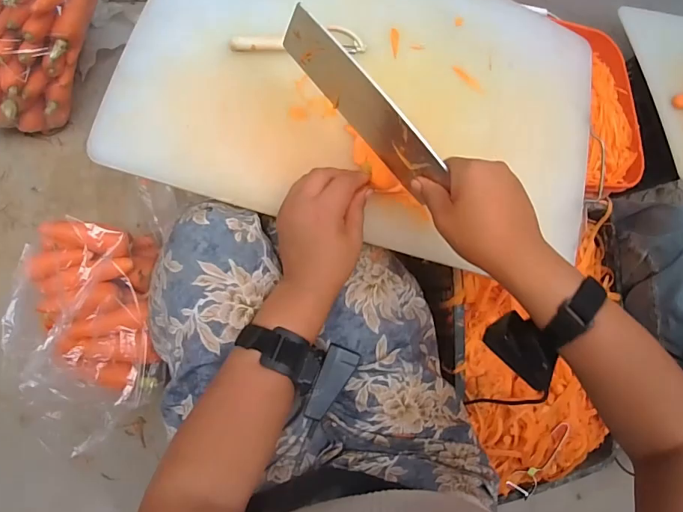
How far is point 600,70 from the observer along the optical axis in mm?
678

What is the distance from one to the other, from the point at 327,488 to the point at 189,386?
16.6 centimetres

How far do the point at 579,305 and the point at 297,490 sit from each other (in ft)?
1.023

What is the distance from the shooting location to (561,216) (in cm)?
49.7

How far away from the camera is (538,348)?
322 millimetres

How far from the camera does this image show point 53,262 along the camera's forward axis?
0.568 meters

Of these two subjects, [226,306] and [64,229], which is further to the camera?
[64,229]

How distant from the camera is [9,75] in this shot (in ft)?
1.929

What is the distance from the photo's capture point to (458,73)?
0.481 metres

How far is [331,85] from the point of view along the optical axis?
39.0 centimetres

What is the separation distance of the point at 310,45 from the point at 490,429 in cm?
58.8

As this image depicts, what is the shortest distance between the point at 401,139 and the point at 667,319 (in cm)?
59.9

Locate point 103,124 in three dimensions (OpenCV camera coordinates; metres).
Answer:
(-0.237, -0.128, 0.401)

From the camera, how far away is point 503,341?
13.28 inches

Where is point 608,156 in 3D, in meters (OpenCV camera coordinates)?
(0.446, -0.156, 0.660)

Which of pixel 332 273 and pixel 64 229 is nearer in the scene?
pixel 332 273

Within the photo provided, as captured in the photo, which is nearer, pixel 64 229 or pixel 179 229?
pixel 179 229

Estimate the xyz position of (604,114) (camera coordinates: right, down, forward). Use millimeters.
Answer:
(428, -220, 633)

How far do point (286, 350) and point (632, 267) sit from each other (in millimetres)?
641

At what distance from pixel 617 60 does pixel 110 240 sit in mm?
918

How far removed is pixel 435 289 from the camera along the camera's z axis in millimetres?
728
